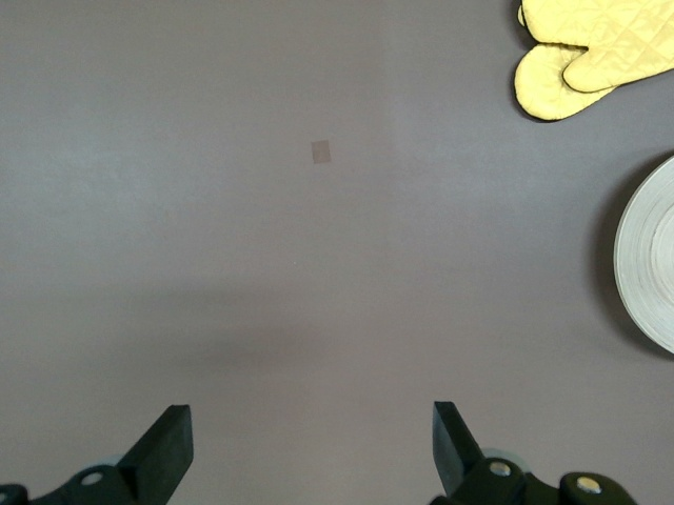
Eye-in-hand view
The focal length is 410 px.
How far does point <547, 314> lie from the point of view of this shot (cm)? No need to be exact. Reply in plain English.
The distance from the camera to point <547, 314> is 57 centimetres.
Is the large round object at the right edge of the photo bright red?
No, it is white.
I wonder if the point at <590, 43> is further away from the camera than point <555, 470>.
nope
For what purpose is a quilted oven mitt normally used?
It is normally used to protect the hands when handling hot cookware.
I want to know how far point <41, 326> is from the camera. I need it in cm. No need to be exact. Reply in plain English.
Relative to the camera, point <41, 326> sits at a depth of 60 centimetres.
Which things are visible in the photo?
Quilted oven mitts, a round coiled object, and gripper fingers on a plain surface.
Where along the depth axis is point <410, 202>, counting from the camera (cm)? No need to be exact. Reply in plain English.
Looking through the camera, point <410, 202> is about 56 centimetres away.
